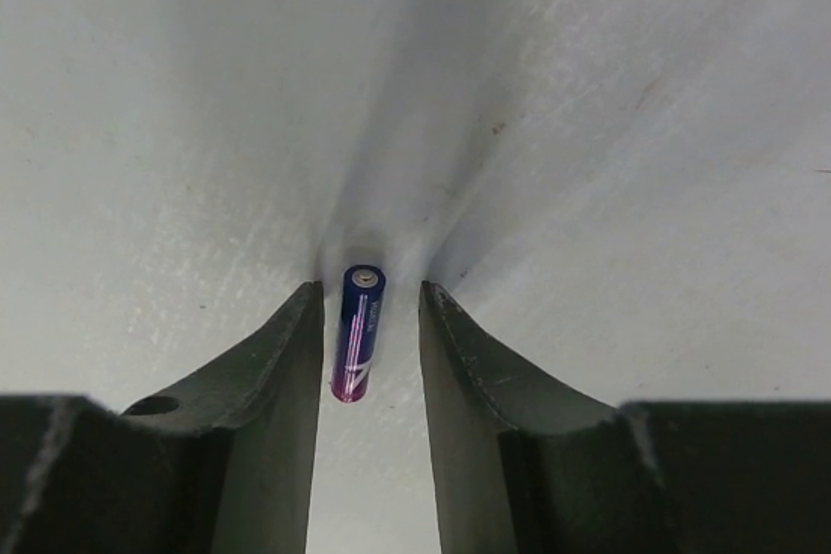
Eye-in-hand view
- fingertip-to-purple battery at [363, 285] lateral offset: left by 0.2 cm
- the purple battery at [363, 285] distance to camera: 14.3 cm
